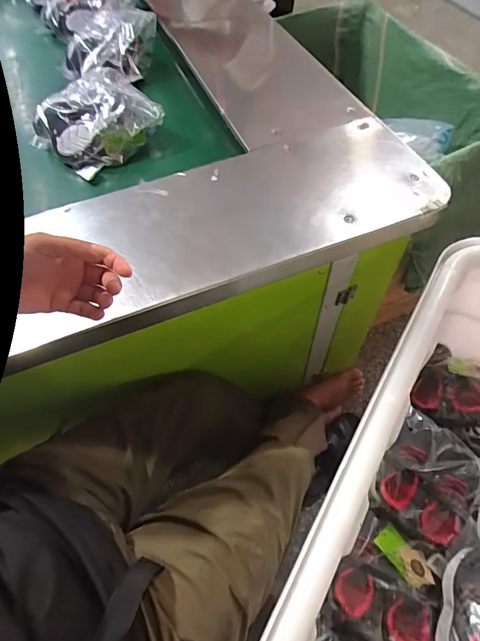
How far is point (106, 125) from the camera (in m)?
0.666
